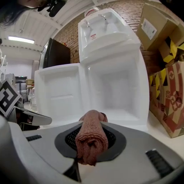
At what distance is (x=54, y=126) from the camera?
10.54 inches

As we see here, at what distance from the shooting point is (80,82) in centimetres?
27.9

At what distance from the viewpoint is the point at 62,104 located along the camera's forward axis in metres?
0.290

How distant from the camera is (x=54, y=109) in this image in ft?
0.909

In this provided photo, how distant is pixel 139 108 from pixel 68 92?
381 millimetres

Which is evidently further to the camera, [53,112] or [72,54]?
[72,54]

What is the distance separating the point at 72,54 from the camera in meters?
0.791

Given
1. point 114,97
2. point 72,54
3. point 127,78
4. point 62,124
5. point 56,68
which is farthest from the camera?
point 72,54

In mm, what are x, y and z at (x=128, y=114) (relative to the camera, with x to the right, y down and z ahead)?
(207, 128, 258)

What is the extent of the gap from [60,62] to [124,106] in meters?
0.917

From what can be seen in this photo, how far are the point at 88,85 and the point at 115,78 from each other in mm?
216

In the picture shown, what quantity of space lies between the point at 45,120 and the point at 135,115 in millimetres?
392

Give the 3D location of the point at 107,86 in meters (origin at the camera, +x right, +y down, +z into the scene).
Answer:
(0.115, -0.045, 0.398)

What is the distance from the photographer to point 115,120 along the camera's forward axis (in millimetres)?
250

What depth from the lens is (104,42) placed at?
0.181 m

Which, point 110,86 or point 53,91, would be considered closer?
point 53,91

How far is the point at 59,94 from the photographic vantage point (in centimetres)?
28.6
